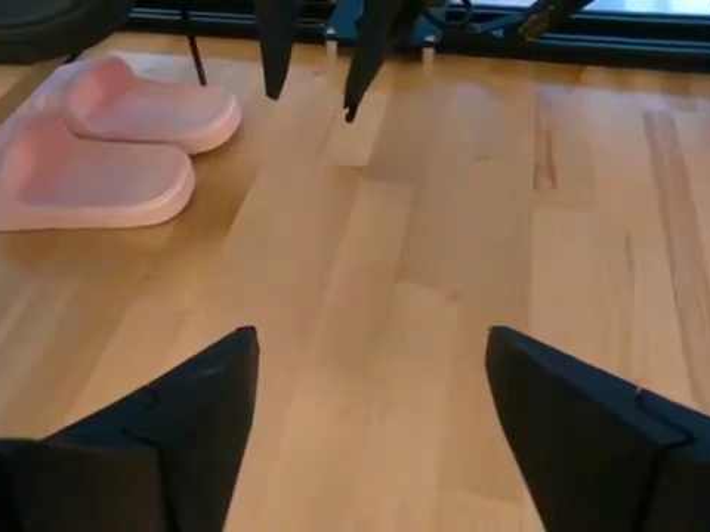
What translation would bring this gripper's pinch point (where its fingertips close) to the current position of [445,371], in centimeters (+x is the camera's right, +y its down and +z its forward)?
(5.4, 4.6, 19.4)

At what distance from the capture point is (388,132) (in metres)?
0.472

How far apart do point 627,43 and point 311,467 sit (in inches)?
21.27

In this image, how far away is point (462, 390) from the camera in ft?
0.970

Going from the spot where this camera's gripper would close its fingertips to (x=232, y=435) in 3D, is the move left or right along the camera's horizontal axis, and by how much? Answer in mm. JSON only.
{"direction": "left", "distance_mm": 25}

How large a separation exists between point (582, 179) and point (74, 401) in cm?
42.6

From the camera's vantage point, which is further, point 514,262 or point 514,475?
point 514,262

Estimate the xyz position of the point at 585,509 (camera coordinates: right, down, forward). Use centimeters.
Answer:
(3.3, 3.6, 7.2)

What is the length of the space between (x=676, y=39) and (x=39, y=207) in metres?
0.664

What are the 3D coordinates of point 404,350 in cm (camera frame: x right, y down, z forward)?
(3.1, 5.5, 31.4)

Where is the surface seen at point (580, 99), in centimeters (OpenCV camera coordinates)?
(22.7, -16.9, 50.2)

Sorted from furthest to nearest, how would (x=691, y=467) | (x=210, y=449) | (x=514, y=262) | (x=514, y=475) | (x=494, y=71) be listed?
(x=494, y=71) → (x=514, y=262) → (x=514, y=475) → (x=210, y=449) → (x=691, y=467)

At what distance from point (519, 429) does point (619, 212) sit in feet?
1.215

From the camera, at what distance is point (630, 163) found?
437 mm

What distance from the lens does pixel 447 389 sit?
0.296m

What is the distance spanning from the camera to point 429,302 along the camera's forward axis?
0.338 meters

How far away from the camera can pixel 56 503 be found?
0.039 m

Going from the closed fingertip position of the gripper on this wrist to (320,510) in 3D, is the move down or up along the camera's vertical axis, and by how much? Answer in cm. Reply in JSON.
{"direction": "down", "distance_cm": 11.0}

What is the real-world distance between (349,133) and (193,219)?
6.93 inches

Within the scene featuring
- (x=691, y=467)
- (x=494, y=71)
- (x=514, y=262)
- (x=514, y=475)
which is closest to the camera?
(x=691, y=467)

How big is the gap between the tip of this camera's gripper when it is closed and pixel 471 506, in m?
0.189

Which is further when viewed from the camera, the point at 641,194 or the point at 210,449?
the point at 641,194

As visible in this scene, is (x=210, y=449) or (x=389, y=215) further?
(x=389, y=215)

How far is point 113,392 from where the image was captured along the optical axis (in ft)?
0.970

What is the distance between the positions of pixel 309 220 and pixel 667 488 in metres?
0.351

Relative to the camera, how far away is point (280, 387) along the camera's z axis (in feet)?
0.974

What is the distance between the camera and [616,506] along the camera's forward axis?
65 mm
